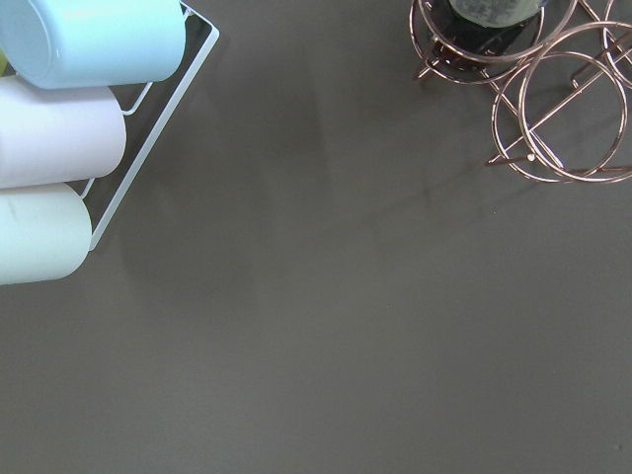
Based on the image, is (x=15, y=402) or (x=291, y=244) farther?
(x=15, y=402)

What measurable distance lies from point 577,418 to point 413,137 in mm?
278

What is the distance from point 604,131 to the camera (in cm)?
36.2

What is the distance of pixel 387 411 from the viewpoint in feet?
1.346

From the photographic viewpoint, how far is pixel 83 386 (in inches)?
17.24

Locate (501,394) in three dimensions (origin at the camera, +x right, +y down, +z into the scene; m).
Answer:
(0.160, 0.134, 0.397)

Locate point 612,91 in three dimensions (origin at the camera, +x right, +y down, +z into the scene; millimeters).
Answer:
(232, -116, 358)

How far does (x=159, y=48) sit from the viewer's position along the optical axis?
28.4 centimetres

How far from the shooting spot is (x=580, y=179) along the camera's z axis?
0.844 feet

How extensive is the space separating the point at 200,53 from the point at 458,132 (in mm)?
220

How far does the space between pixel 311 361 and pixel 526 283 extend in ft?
0.643

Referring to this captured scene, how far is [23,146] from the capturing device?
25.9 centimetres

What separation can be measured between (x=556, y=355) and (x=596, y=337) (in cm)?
3.6

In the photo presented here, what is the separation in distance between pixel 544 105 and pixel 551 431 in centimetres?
27.6

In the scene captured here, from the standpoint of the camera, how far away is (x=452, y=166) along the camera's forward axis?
1.238 ft

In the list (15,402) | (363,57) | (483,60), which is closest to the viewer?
(483,60)

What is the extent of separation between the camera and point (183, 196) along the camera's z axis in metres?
0.404

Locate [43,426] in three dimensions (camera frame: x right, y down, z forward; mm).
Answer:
(-267, 183, 448)

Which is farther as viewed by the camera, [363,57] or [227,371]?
[227,371]

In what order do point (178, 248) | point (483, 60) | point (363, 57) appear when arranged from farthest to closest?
point (178, 248) > point (363, 57) > point (483, 60)

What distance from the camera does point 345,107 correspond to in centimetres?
37.9

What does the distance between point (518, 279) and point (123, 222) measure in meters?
0.347

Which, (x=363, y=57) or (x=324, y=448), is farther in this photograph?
(x=324, y=448)
